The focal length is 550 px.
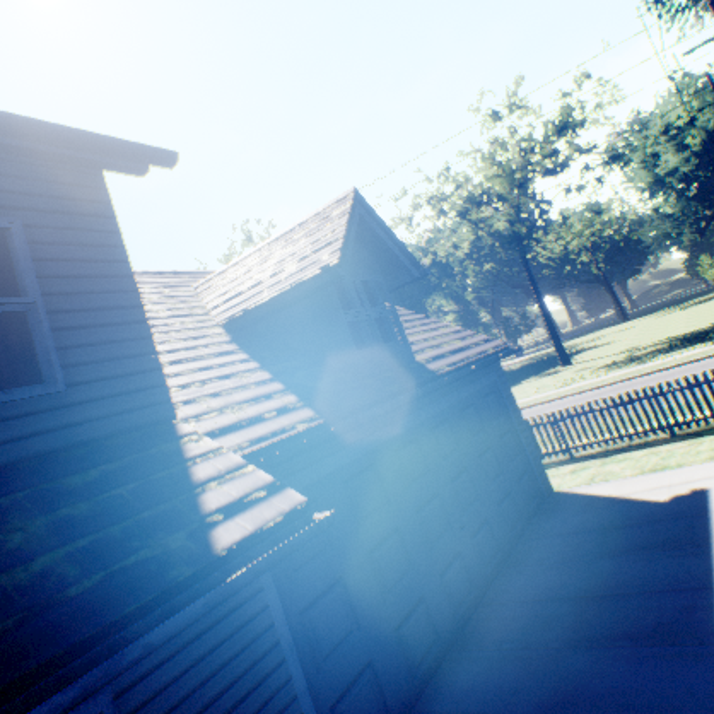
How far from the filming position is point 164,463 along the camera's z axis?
4479 mm

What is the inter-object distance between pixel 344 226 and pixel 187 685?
6468 millimetres

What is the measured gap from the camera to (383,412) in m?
7.71

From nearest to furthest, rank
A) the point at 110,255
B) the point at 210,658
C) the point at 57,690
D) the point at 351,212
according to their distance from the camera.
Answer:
the point at 57,690, the point at 210,658, the point at 110,255, the point at 351,212

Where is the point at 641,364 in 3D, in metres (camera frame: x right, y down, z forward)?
(14.56, 0.23, 30.51)

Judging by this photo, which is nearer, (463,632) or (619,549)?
(463,632)

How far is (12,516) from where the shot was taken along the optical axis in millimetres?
3417

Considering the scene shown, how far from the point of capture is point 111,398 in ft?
15.5

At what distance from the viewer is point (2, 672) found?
251cm

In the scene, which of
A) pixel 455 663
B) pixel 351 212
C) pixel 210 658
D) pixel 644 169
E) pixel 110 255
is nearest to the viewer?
pixel 210 658

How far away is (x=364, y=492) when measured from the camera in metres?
7.54

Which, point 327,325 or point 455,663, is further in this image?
point 327,325

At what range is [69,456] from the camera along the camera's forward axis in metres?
4.19

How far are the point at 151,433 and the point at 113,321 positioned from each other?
1117mm

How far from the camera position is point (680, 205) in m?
80.3

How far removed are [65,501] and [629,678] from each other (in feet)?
19.3

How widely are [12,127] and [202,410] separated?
3412 millimetres

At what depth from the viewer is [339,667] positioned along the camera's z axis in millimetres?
6131

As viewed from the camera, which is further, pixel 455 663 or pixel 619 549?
pixel 619 549

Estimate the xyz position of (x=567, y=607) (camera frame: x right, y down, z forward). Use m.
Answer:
(2.79, 3.34, 8.15)

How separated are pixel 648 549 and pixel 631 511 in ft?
5.92

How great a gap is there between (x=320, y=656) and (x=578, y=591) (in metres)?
4.30

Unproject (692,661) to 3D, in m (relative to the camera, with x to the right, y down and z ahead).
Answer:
(3.33, 3.04, 6.28)
